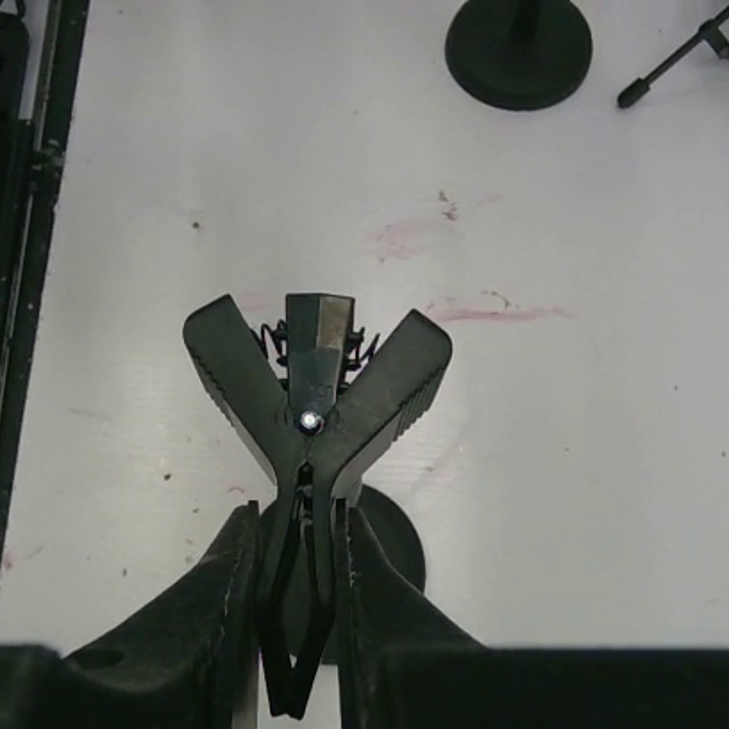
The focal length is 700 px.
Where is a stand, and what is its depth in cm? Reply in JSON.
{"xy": [519, 54], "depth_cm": 51.7}
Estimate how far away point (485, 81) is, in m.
0.513
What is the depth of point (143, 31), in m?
0.548
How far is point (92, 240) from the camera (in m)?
0.495
